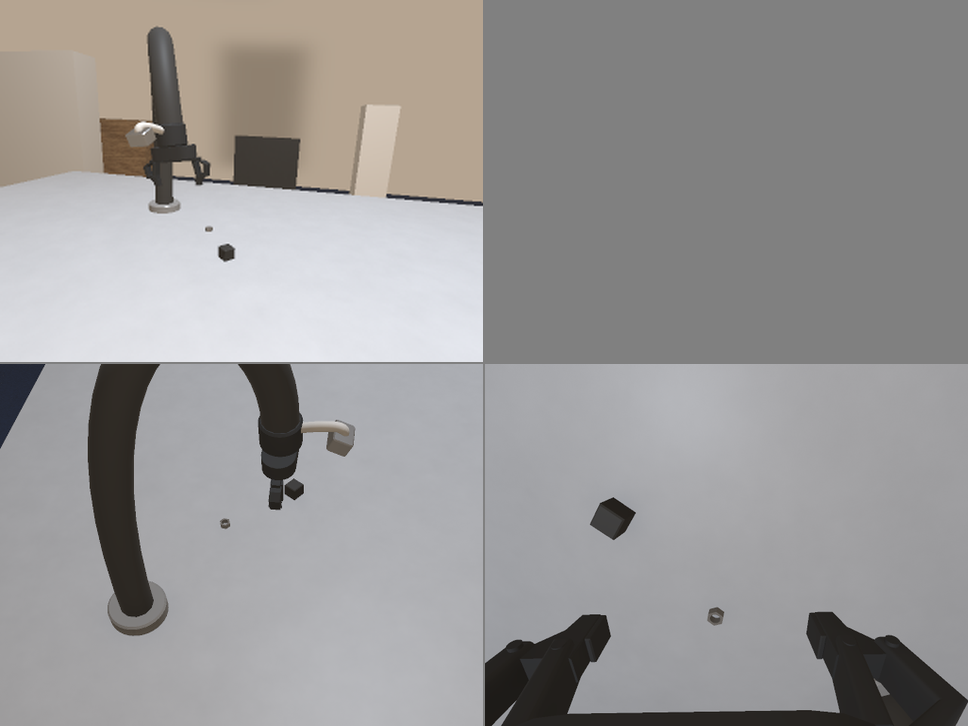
Please report the distance between the lens and the block at (613,518). Report lengths in inches.
=> roughly 8.6 in
How far does the nut at (714,620) lie from the point of view of this shot (inches)?
=> roughly 10.8 in
For this image, is pixel (597,578) less than 20 in away from the camera? Write 1 for yes and 0 for no.
=> 1
What depth would a depth sensor at the camera report for pixel (759,486) (inches)?
=> roughly 8.5 in
From this vantage point, how far off is pixel (726,370) (inches)?
=> roughly 7.3 in
How far is pixel (696,371) from where the picture was taken (inches)?
=> roughly 7.4 in
Quick one: depth of pixel (634,451) (inches)?
=> roughly 8.5 in
